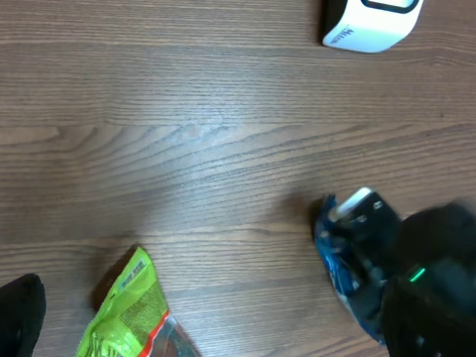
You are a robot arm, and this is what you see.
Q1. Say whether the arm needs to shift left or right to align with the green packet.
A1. left

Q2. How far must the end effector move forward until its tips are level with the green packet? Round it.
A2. ~0.14 m

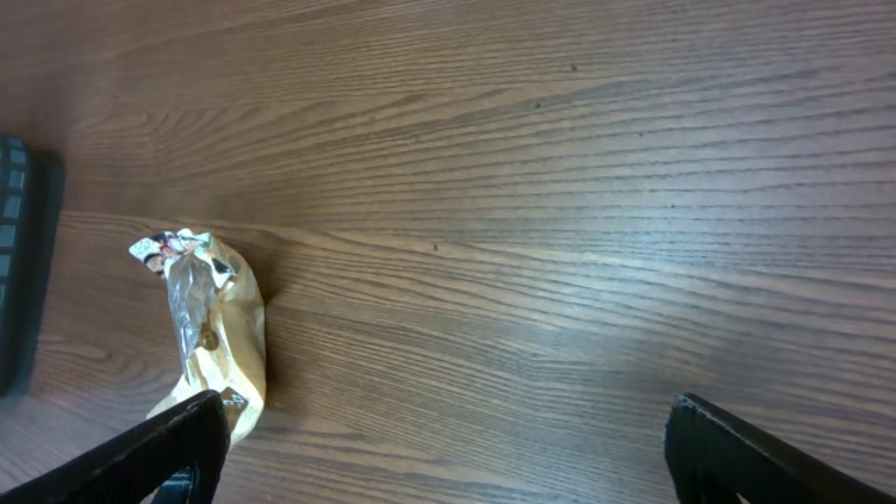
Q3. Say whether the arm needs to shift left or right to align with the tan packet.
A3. left

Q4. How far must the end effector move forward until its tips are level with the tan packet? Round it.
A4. ~0.25 m

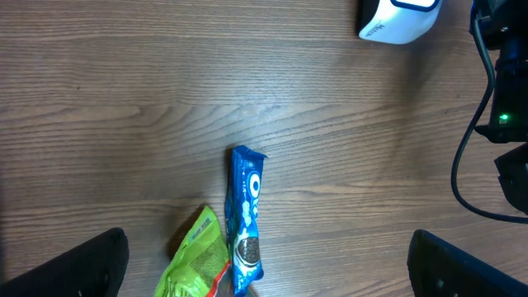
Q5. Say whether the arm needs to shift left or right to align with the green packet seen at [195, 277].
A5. left

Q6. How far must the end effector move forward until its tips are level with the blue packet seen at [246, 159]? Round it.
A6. ~0.22 m

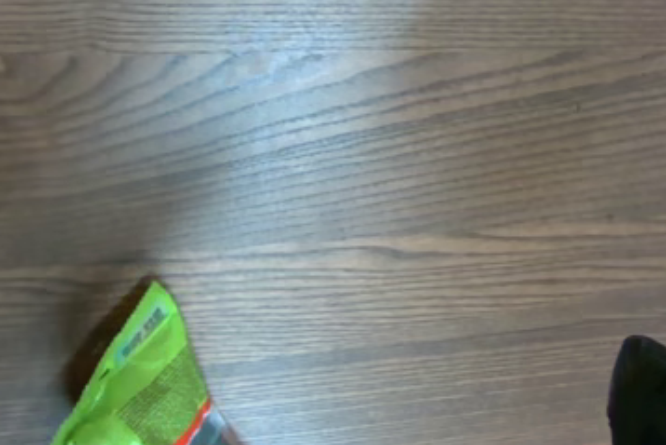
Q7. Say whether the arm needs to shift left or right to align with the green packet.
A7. left

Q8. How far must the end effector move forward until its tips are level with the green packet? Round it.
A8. ~0.14 m

